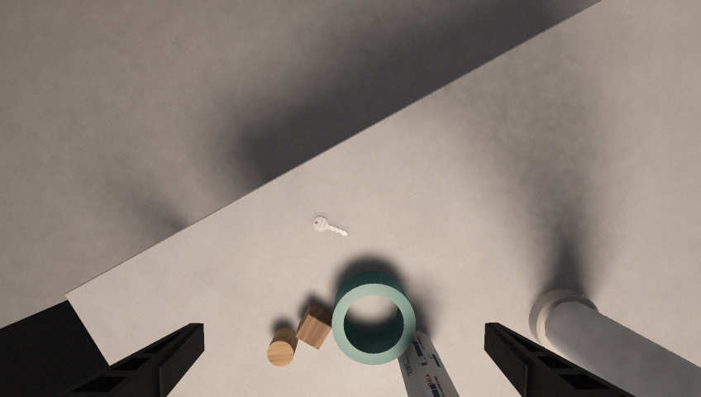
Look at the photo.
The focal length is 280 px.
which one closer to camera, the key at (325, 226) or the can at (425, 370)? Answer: the can
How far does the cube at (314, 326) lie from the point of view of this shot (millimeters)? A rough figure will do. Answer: 369 mm
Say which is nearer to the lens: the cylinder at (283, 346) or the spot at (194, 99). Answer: the cylinder at (283, 346)
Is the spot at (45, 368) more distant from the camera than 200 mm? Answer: yes
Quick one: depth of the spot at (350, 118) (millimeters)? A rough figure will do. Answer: 1147 mm
